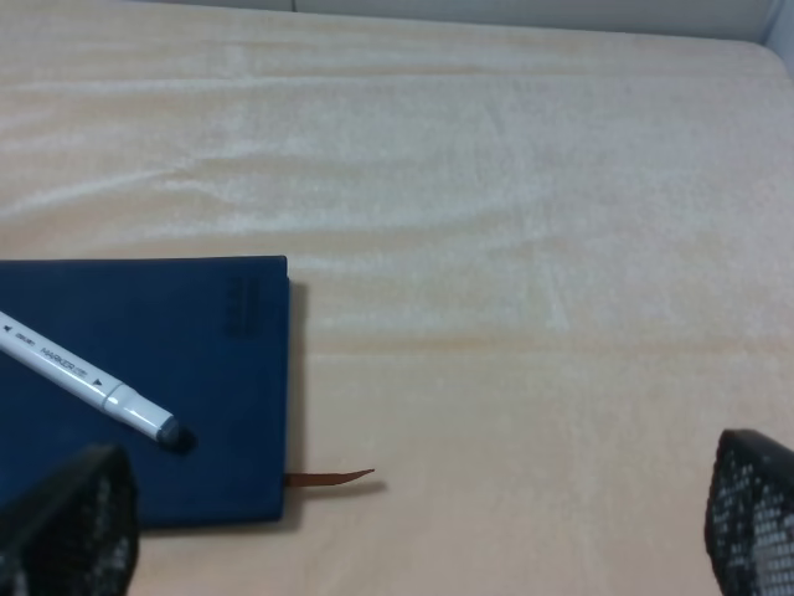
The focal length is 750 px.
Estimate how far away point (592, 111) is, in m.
0.577
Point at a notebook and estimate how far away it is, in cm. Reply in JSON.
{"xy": [191, 332], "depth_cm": 40.8}
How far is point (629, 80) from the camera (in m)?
0.603
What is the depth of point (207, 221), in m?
0.482
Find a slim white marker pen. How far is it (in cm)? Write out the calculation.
Position in the image: (101, 390)
Edge pixels: (77, 397), (95, 367)
Size in the image = √((95 − 77)² + (397 − 367)²) = 35 px
Real size ≈ 1.6 cm
Depth = focal length × real size ÷ size in the image = 750 × 1.6 ÷ 35 = 34.3 cm
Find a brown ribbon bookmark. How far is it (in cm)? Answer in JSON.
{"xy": [293, 481], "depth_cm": 36.8}
